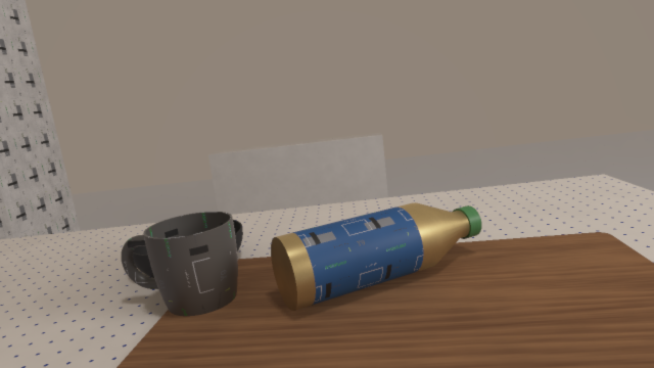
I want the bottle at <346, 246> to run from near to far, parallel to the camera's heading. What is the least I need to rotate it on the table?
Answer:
67 deg.
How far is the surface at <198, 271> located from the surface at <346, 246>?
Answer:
12.2 cm.
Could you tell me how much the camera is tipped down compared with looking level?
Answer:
12 deg.
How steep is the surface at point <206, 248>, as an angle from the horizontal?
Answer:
89 deg.
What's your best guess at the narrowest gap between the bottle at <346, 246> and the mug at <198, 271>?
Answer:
3.2 cm.
